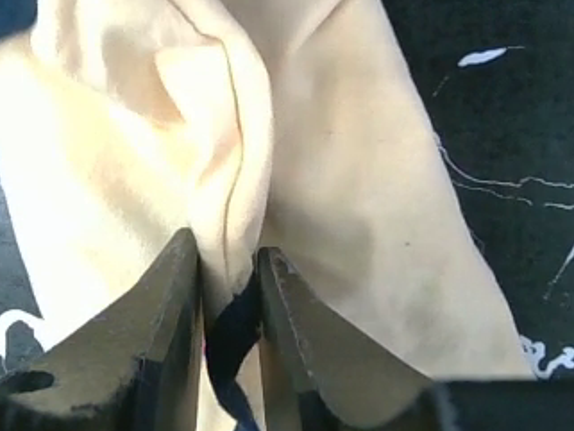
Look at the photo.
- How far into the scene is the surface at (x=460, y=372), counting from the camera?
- Roughly 16cm from the viewpoint.
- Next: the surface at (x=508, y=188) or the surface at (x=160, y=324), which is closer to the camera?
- The surface at (x=160, y=324) is in front.
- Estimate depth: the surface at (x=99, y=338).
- 9cm, roughly.
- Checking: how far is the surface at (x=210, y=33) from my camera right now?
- The surface at (x=210, y=33) sits about 12cm away.
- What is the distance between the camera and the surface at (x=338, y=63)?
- 14cm.
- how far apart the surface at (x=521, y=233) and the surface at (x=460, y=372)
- Straight line: 4cm.
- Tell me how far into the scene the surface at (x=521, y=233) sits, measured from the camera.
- The depth is 17cm.
